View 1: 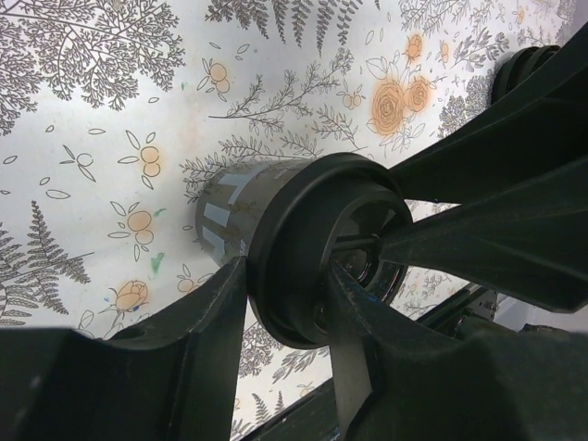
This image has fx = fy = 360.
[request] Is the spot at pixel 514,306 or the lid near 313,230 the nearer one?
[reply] The lid near 313,230.
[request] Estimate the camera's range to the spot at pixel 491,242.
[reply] ~13.8 centimetres.
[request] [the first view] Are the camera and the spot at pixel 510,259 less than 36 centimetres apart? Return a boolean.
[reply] True
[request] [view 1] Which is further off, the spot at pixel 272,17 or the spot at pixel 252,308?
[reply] The spot at pixel 272,17.
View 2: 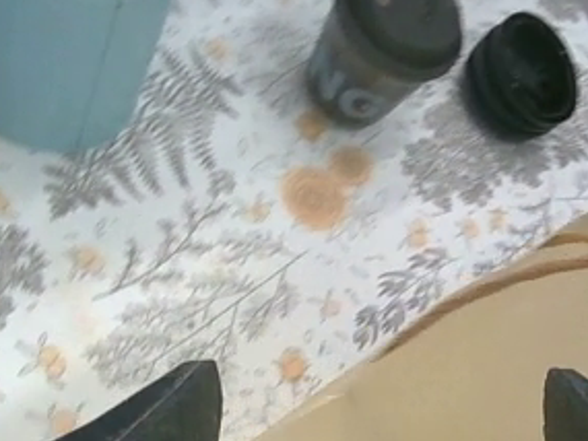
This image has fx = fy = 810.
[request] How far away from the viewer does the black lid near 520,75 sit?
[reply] ~61.3 centimetres.
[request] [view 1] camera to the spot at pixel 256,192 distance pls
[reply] ~16.3 centimetres.
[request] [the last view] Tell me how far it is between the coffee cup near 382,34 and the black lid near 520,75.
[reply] ~17.7 centimetres.
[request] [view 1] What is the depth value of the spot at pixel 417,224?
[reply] ~14.6 centimetres.
